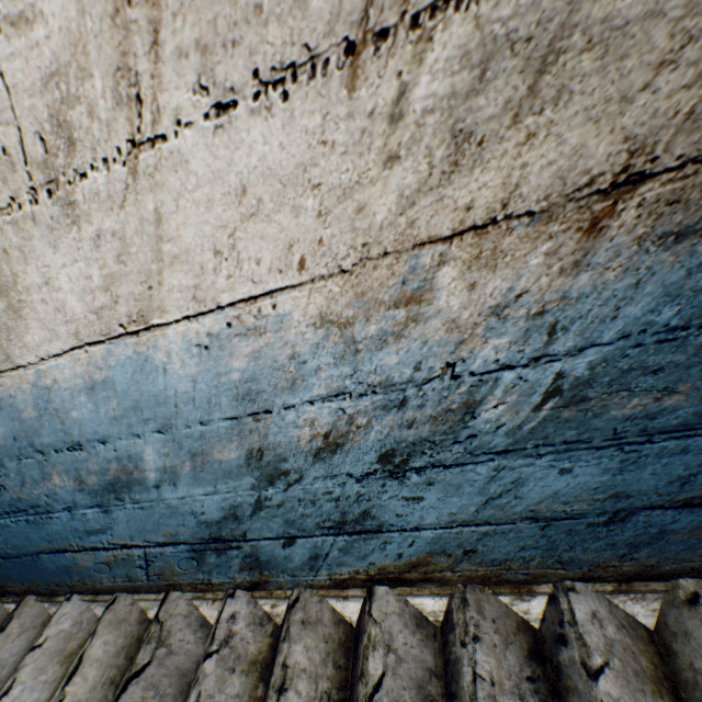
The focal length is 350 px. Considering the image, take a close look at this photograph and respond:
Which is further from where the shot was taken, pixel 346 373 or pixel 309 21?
pixel 346 373

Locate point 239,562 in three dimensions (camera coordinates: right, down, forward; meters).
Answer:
(-0.41, 0.77, 1.28)

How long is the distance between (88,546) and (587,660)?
1.71m

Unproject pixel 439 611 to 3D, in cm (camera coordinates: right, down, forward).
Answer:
(30, 89, 120)

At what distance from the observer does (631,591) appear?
104 centimetres

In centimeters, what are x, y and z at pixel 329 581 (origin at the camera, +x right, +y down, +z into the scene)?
(-8, 85, 129)

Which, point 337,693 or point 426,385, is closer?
point 426,385

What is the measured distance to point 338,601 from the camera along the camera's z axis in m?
1.31

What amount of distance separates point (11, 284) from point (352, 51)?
2.52 ft

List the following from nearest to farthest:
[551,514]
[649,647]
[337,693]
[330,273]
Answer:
[330,273]
[551,514]
[649,647]
[337,693]

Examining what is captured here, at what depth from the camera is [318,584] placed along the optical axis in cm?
131

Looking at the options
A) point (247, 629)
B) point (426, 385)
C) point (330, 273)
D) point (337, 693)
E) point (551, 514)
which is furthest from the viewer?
point (247, 629)

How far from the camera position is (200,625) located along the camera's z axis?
144 centimetres

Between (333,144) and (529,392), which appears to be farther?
(529,392)

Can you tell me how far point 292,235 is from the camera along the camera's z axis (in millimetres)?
578

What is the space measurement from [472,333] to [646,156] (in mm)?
333

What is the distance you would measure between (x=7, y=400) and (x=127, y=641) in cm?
123

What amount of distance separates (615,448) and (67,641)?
7.42ft

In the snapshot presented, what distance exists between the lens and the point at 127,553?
1356 mm

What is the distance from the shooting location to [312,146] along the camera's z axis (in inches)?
19.7

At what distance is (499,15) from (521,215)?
233 millimetres

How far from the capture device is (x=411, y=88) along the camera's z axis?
451 millimetres

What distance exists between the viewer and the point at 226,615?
4.43 ft
